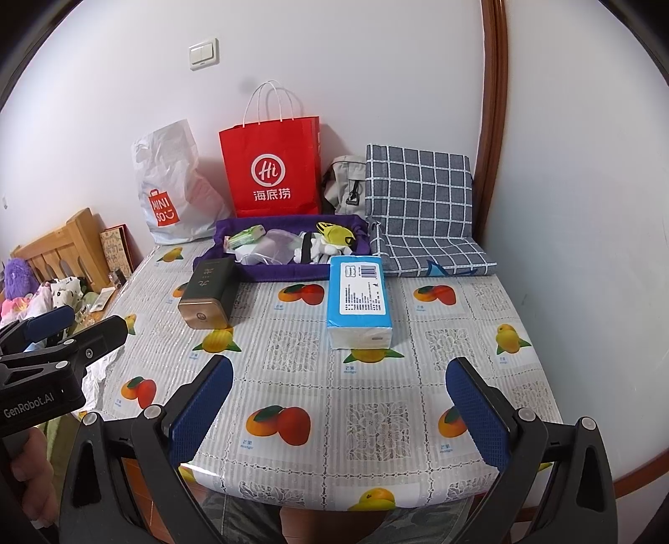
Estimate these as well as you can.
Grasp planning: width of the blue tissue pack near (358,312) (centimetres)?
8.8 centimetres

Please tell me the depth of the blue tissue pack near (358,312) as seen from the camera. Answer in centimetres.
35.5 centimetres

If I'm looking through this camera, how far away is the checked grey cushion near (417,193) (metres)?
0.549 metres

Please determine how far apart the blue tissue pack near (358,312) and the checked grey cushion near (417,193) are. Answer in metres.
0.349 metres

